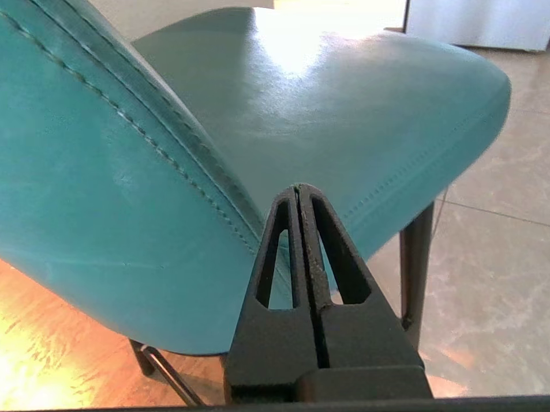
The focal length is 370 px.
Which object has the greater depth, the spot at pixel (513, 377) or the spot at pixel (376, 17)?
the spot at pixel (376, 17)

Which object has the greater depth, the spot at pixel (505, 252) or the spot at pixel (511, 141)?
the spot at pixel (511, 141)

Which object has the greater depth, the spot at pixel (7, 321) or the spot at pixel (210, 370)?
the spot at pixel (7, 321)

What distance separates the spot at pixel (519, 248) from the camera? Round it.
0.92 m

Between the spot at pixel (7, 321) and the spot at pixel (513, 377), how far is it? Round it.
1.15 m

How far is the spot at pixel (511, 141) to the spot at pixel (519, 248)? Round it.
0.49 m

